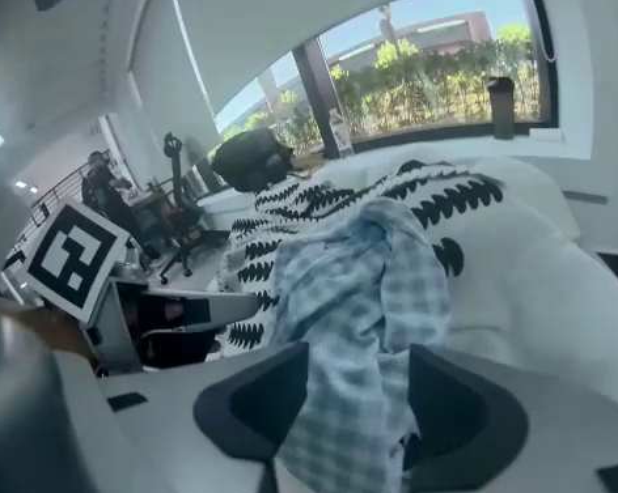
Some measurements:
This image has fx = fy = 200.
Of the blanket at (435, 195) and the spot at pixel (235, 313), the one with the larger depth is the blanket at (435, 195).
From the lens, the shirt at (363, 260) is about 0.18 metres away.
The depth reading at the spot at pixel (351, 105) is 0.78 metres.
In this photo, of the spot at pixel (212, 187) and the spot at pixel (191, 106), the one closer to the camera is the spot at pixel (191, 106).
